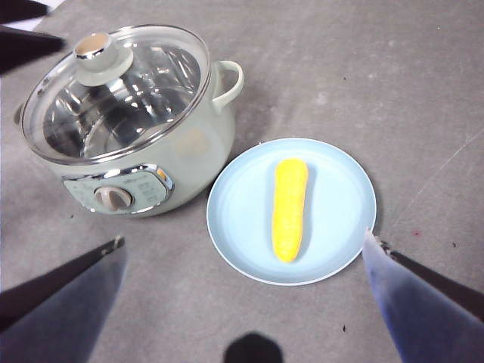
- How far is the corn from me, looking through this camera?
- about 38.5 centimeters
- In the approach direction, what's the distance between the fingertips and the plate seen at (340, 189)?
- about 27.4 centimeters
- On which side, left or right, of the fingers is the plate?
- right
